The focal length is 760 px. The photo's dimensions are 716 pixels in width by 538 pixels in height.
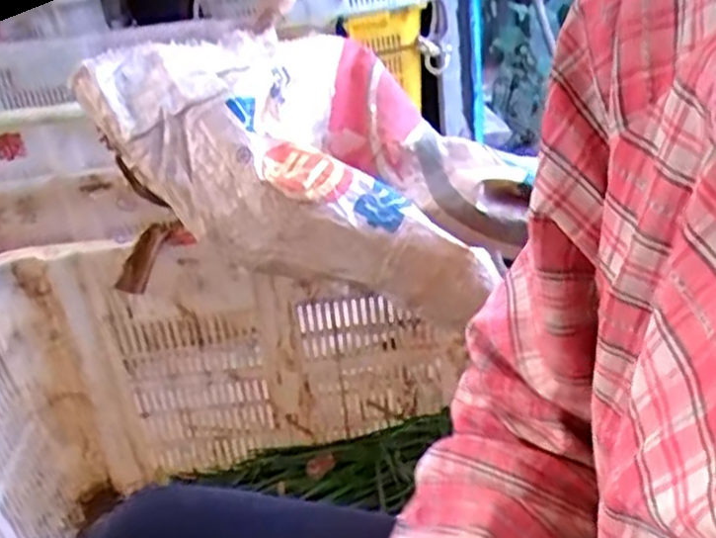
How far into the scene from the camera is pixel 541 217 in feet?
0.988

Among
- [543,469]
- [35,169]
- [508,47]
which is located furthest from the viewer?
[508,47]

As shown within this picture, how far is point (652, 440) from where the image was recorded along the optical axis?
0.220 m

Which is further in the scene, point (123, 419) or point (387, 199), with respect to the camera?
point (123, 419)

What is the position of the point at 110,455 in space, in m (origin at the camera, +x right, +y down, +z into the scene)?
(-0.315, 0.236, 0.971)

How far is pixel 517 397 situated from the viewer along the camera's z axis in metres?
0.357

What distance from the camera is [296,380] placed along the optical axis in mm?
963

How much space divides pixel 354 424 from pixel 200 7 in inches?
33.58

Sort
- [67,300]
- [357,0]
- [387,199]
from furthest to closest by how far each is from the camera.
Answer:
1. [357,0]
2. [67,300]
3. [387,199]

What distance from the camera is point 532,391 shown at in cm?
35.5

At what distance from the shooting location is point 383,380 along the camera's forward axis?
0.976 metres

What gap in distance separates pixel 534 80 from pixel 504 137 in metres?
0.406

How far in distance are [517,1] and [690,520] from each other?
2155 millimetres

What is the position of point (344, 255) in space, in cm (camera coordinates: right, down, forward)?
(-1.3, -1.3, 71.8)

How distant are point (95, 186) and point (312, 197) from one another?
0.528 m

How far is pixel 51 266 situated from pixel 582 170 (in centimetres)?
69.8

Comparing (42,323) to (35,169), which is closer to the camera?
(42,323)

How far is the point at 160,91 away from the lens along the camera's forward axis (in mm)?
760

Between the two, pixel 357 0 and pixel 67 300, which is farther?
pixel 357 0

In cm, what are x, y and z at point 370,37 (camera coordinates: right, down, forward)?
(2.4, -43.7, 144.4)

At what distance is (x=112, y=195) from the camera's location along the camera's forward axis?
1.111 metres

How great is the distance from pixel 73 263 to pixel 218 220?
21.3 centimetres

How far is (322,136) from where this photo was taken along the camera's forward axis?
2.916 ft
